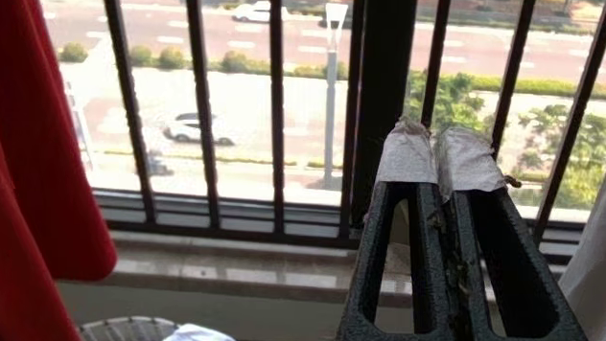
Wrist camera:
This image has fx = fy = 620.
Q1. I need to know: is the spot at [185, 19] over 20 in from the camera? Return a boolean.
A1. True

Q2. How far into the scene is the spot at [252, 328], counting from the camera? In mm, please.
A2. 1326 mm

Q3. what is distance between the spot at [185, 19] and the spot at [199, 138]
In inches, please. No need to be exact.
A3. 10 in

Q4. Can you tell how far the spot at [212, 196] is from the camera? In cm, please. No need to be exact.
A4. 127 cm

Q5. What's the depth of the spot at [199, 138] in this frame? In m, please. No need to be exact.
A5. 1.22 m

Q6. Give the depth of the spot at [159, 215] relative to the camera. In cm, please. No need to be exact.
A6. 129 cm

